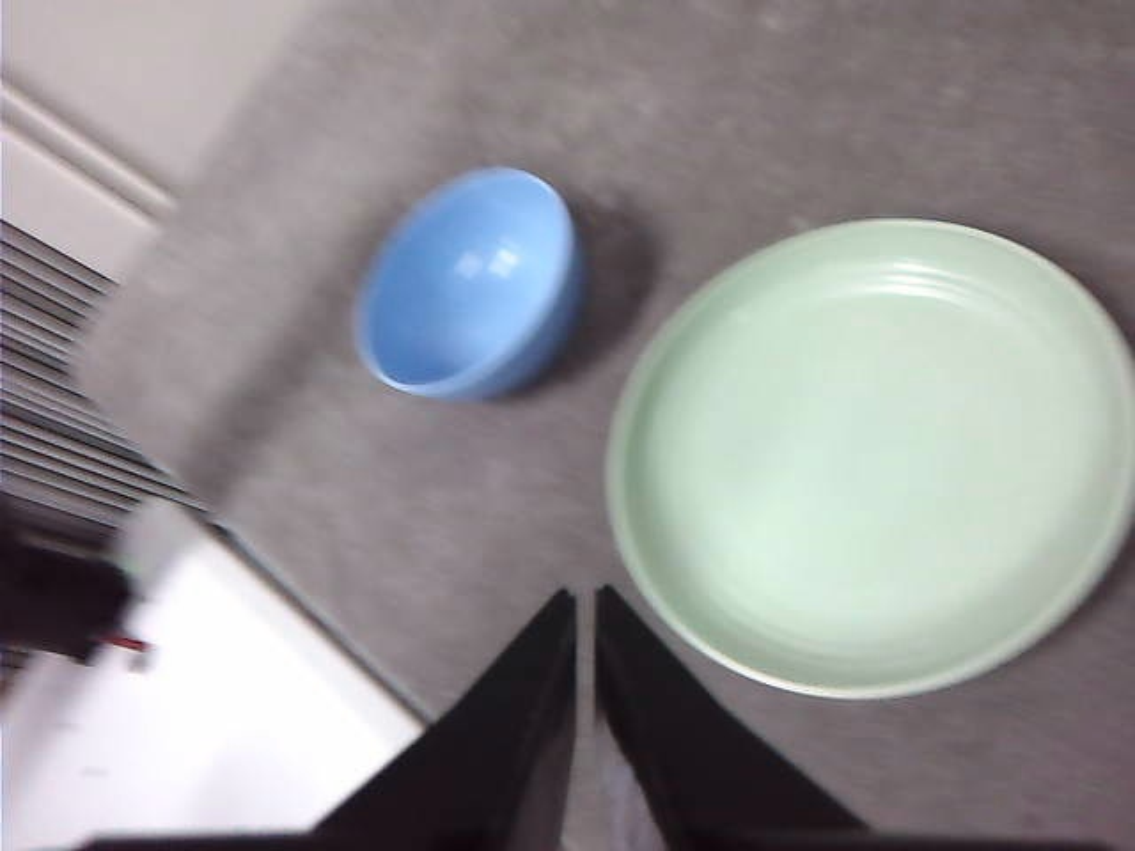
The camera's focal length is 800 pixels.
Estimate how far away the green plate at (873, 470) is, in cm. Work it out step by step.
Physical size ≈ 19.5 cm
Edges: (870, 220), (870, 695)
Size in the image = 695 - 220 = 475 px
Depth = focal length · physical size / size in the image = 800 · 19.5 / 475 = 32.8 cm
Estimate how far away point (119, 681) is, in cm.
50.5
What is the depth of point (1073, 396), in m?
0.29
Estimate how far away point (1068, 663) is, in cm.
27.4
